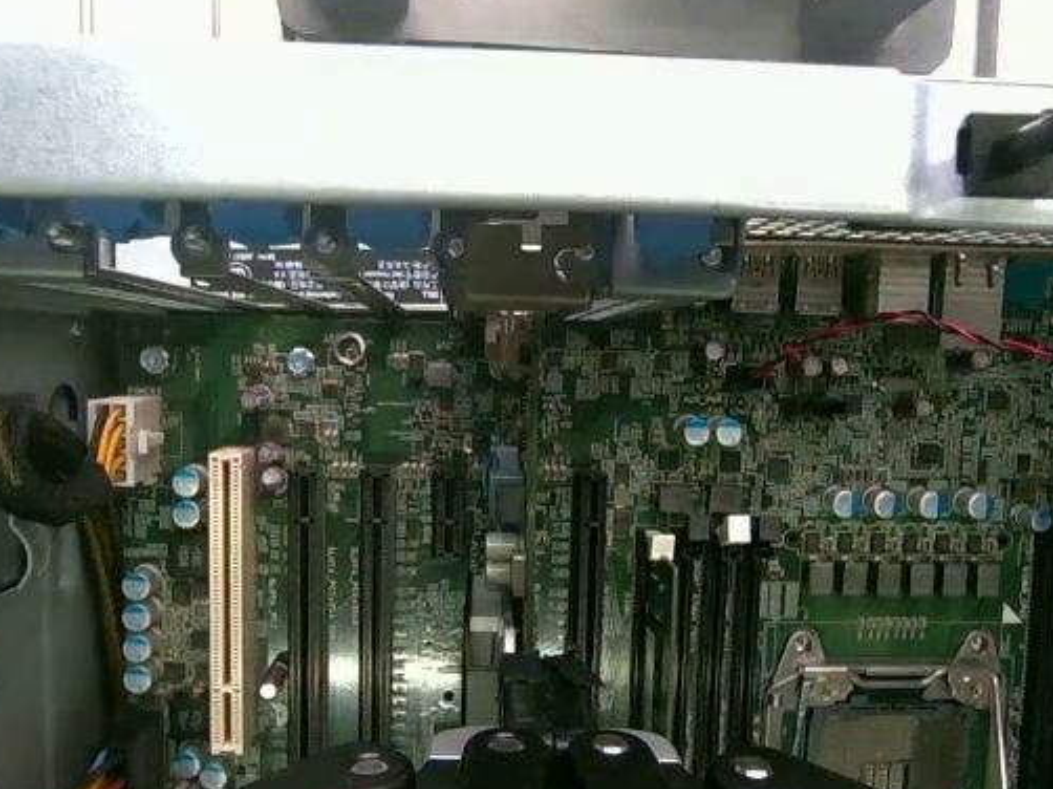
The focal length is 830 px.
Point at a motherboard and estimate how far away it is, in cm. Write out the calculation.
Location: (783, 557)
Opposite edges: (124, 541), (1032, 569)
Apparent span = √((1032 − 124)² + (569 − 541)²) = 908 px
Real span ≈ 27.4 cm
Distance from the camera = focal length × real span ÷ apparent span = 830 × 27.4 ÷ 908 = 25.0 cm
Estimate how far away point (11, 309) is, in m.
0.191
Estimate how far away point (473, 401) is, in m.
0.242
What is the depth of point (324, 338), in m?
0.238
